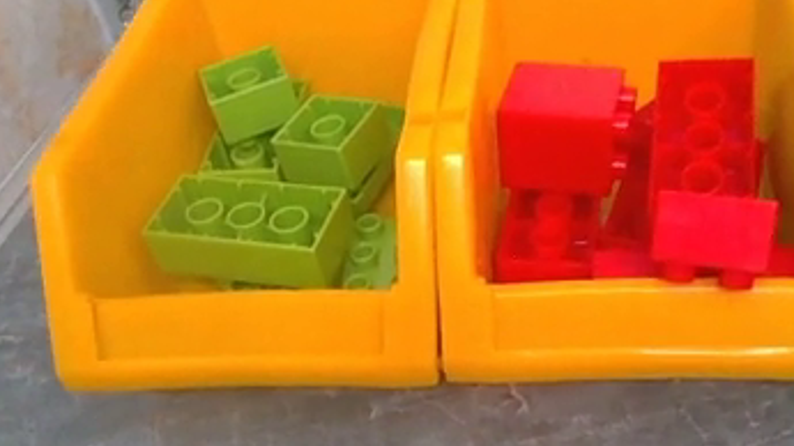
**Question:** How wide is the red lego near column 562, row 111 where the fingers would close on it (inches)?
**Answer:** 1.7 in

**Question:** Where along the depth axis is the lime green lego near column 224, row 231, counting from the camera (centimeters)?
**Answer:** 31.0 cm

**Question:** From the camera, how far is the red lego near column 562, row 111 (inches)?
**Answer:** 11.5 in

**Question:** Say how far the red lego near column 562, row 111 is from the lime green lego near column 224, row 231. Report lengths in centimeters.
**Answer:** 12.1 cm

